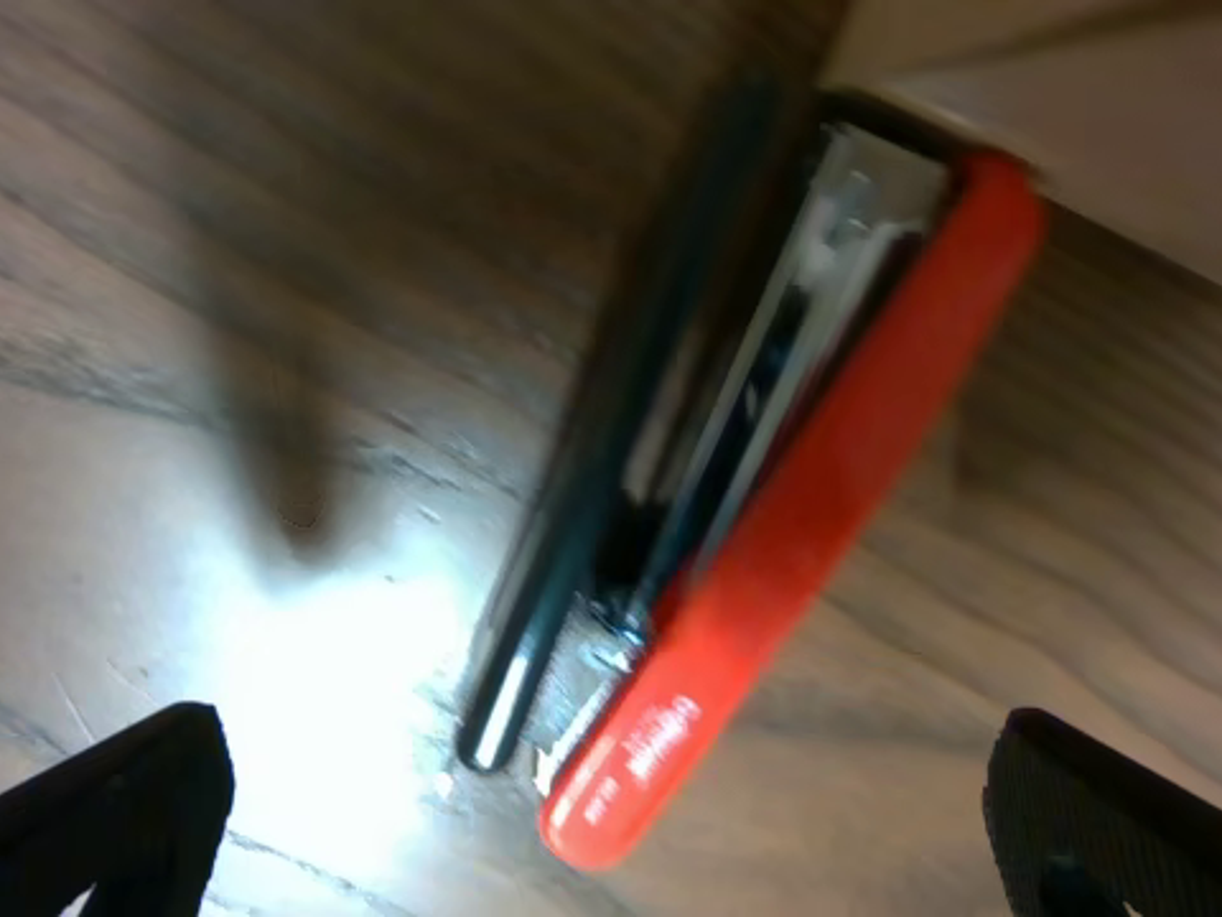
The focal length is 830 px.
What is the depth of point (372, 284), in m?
0.10
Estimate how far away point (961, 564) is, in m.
0.12
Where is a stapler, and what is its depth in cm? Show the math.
Position in the image: (688, 564)
Edges: (547, 841), (907, 118)
Apparent span = √((907 − 547)² + (841 − 118)²) = 808 px
Physical span ≈ 10.0 cm
Distance from the camera = focal length × physical span / apparent span = 830 × 10.0 / 808 = 10.3 cm
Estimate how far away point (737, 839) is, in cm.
14.1
